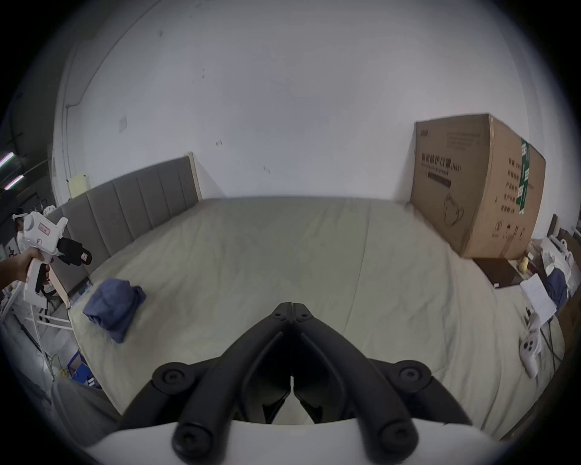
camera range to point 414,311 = 286 millimeters
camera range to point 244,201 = 1024 millimeters
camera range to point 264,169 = 1053 millimeters
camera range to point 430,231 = 572 millimeters
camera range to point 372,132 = 804 millimeters
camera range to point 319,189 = 1040 millimeters
